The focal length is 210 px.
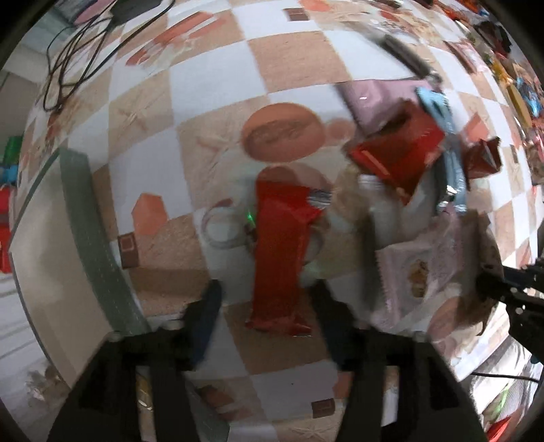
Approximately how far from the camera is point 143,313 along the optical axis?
13.7cm

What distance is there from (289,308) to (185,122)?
142 mm

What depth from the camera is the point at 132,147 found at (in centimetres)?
12.8

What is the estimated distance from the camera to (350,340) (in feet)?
0.240

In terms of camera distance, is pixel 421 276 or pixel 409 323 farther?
pixel 409 323

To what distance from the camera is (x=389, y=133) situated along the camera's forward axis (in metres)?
0.103

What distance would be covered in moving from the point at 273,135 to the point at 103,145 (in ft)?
0.463

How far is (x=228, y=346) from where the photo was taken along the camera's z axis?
13.5cm

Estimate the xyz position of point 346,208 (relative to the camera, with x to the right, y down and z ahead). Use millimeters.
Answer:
(49, -15, 125)

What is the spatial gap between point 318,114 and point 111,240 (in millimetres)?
180

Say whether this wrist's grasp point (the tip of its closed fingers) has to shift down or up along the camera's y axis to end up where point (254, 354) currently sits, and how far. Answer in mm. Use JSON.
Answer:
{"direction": "down", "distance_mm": 55}

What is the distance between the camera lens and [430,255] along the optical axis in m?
0.100

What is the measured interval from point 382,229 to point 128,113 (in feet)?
0.685

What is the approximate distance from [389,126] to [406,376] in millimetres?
136

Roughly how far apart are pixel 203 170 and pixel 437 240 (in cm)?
15.9

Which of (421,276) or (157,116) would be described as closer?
(421,276)

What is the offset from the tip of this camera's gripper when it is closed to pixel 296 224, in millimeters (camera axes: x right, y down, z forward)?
(16, -39, -14)

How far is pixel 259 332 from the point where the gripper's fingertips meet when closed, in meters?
0.035

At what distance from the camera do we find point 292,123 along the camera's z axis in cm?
12.2

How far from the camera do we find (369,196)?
12.1 centimetres

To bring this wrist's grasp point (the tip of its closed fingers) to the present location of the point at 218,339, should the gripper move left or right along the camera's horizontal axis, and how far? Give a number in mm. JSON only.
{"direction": "left", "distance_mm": 36}

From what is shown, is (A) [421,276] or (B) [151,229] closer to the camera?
(A) [421,276]

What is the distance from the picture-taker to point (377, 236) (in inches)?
4.76

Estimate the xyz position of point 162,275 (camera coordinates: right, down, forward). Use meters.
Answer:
(-0.074, 0.031, 0.133)

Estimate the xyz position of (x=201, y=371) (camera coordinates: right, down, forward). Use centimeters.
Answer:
(-5.5, 11.4, 13.8)
